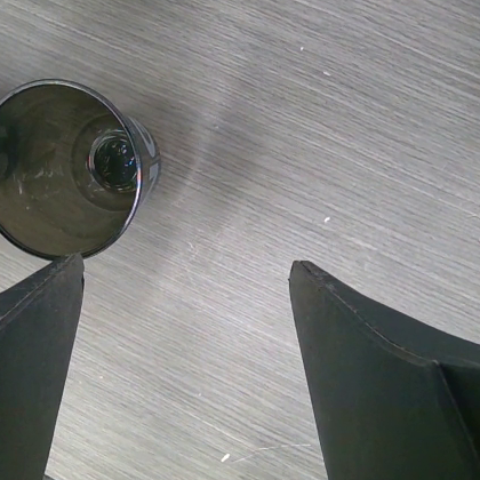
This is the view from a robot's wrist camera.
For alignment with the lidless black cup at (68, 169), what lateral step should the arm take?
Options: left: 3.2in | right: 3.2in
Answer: left: 3.2in
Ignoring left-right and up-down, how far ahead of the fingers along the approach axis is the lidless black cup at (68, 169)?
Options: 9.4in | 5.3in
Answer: 5.3in
